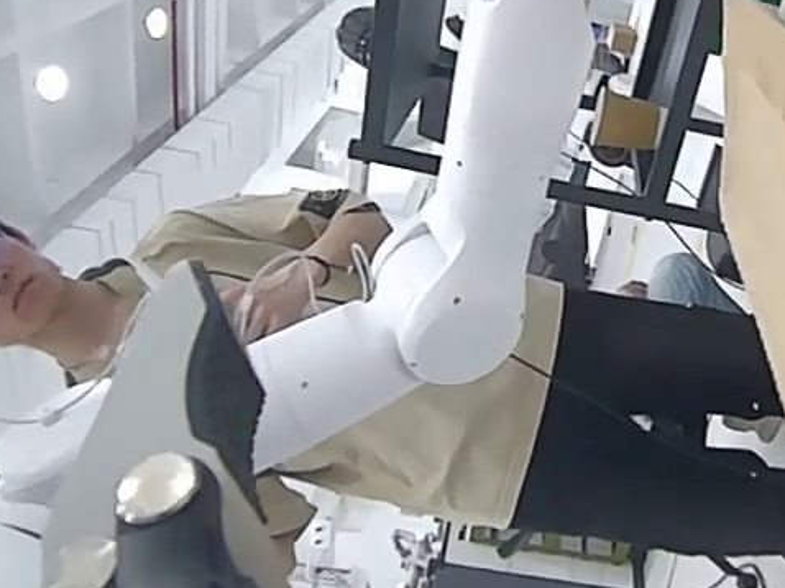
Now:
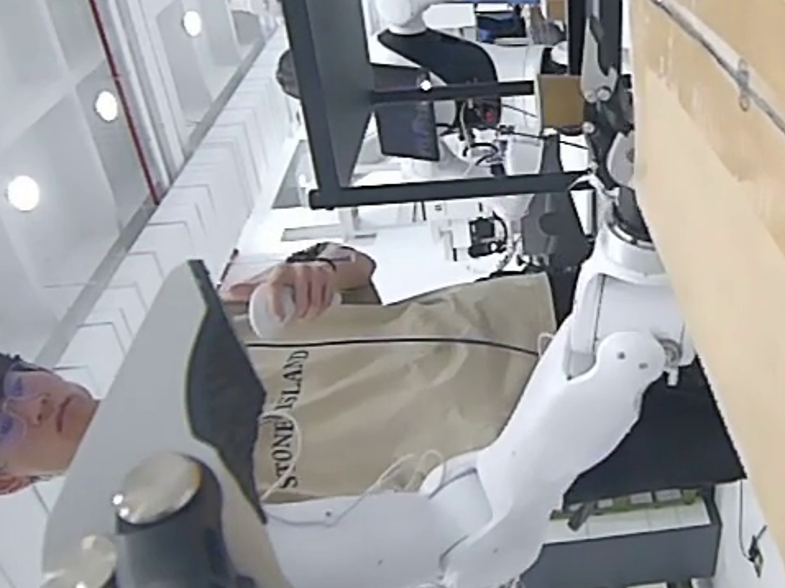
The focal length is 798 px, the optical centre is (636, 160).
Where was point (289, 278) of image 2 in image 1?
[303, 226]
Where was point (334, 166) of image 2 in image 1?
[383, 123]
